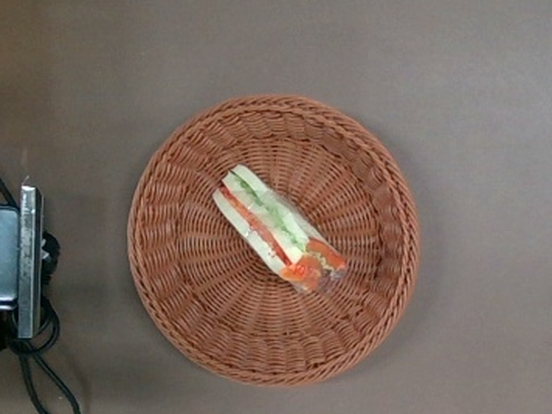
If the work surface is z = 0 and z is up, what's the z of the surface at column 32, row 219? 3 in
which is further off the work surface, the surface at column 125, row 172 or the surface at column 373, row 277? the surface at column 373, row 277
